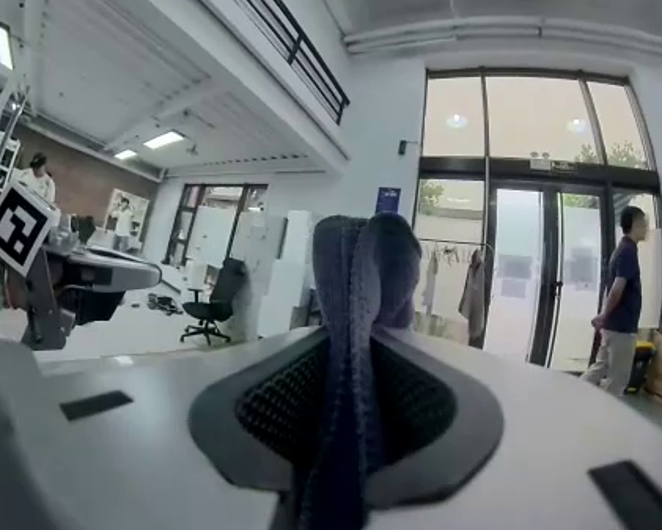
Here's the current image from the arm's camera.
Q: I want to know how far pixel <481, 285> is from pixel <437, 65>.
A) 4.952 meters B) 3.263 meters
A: B) 3.263 meters
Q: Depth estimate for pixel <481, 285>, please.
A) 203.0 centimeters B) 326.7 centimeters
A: A) 203.0 centimeters
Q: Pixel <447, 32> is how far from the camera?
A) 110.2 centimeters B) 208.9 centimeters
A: B) 208.9 centimeters
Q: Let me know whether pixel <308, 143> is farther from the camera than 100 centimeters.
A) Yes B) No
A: A) Yes
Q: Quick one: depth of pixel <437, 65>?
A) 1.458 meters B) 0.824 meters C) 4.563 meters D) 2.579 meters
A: D) 2.579 meters
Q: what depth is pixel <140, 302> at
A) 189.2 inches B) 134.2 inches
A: B) 134.2 inches
